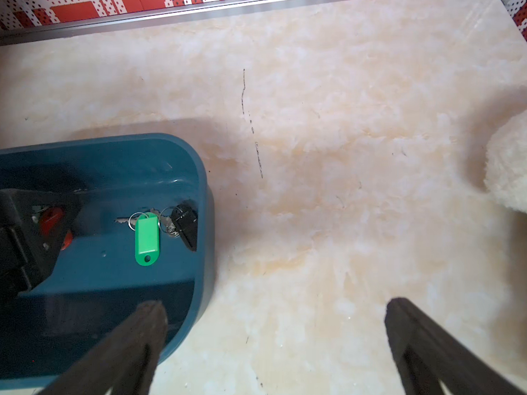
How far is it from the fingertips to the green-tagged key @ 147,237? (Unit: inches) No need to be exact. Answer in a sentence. The green-tagged key @ 147,237 is 7 inches away.
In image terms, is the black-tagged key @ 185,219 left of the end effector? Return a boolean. true
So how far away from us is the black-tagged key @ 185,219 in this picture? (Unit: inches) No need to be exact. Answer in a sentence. Its depth is about 9 inches.
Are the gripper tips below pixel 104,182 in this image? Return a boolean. True.
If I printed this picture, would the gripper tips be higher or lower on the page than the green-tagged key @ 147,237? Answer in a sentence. The gripper tips are lower in the picture.
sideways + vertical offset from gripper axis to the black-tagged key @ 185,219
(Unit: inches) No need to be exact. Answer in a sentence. Shift 4 inches to the left and 2 inches down.
